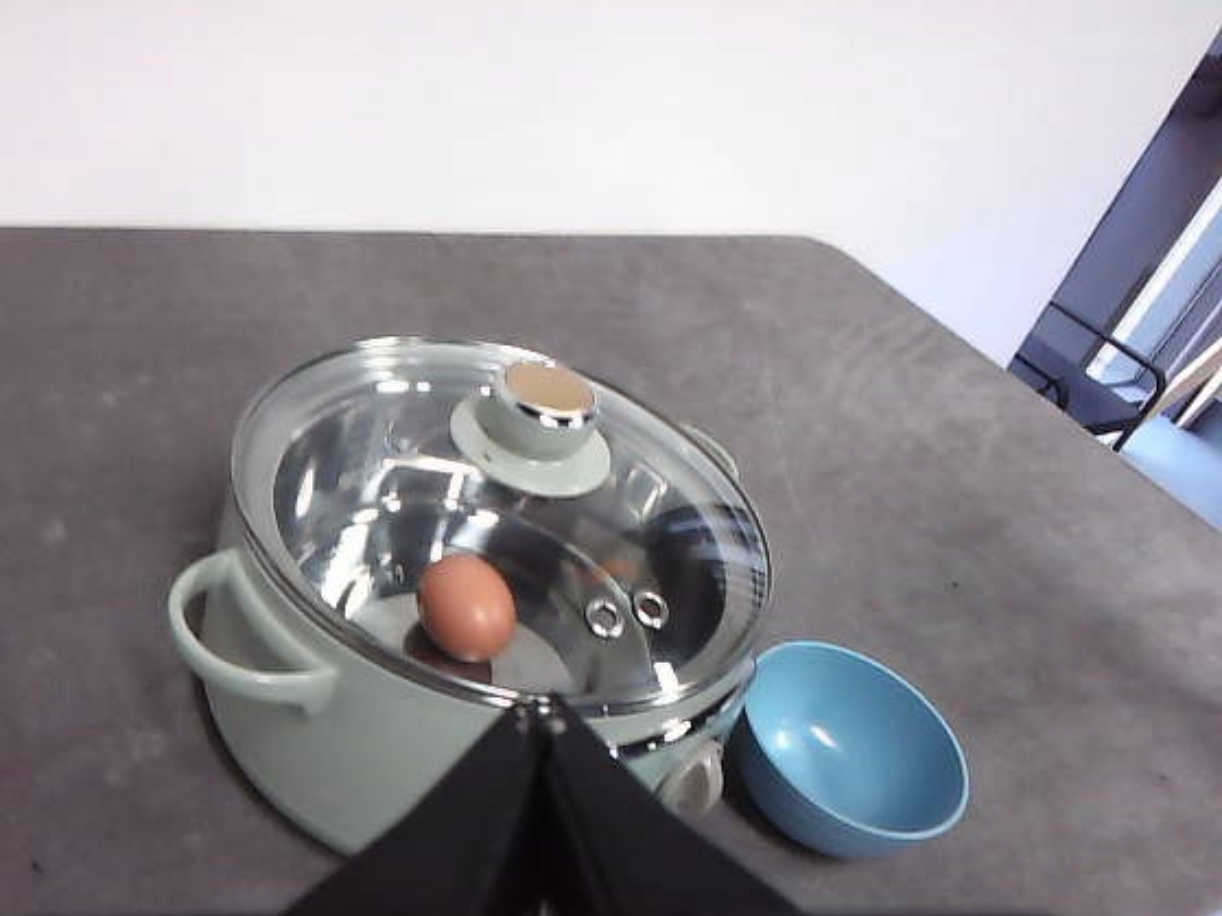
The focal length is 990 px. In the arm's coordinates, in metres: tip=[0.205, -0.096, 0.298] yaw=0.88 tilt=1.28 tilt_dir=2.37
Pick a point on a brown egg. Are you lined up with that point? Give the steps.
Brown egg: pixel (464, 606)
Where the gripper would land if lowered straight down: below the picture
Error right in the picture ≈ 0.023 m
Error up in the picture ≈ 0.260 m
Picture right, in the arm's axes = (cos(yaw), sin(yaw)) = (cos(0.88), sin(0.88)) = (0.637, 0.771)
Picture up, in the arm's axes = (-sin(yaw), cos(yaw)) = (-0.771, 0.637)
Move = error right × picture right + error up × picture up = 0.023 × (0.637, 0.771) + 0.260 × (-0.771, 0.637) = (-0.186, 0.183) m
Goal = tip + move = (0.205, -0.096) + (-0.186, 0.183) = (0.019, 0.087) m
Length of the move = √((-0.186)² + 0.183²) = 0.261 m
Lined up (within 0.02 m)? 0.261 ≥ 0.02, so no
